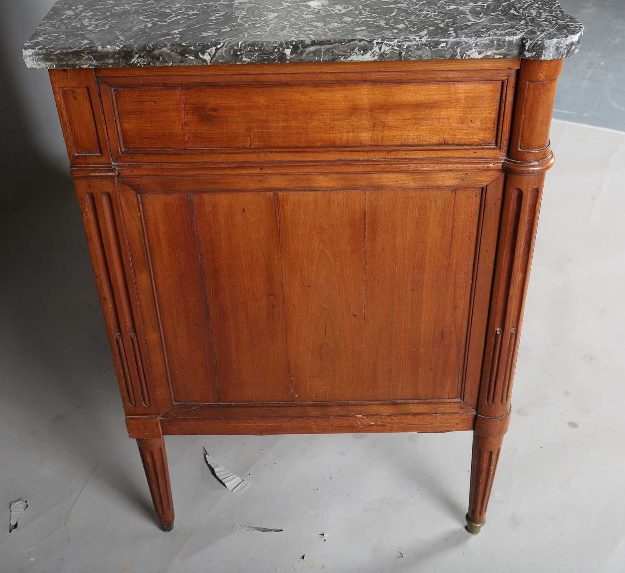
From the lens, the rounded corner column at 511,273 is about 156.0 centimeters away.
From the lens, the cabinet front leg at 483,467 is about 176.1 centimeters away.
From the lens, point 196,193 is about 151.4 centimeters away.
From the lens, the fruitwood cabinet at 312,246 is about 155.8 centimeters away.
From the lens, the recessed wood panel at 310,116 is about 145.4 centimeters away.
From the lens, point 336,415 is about 171.2 centimeters away.
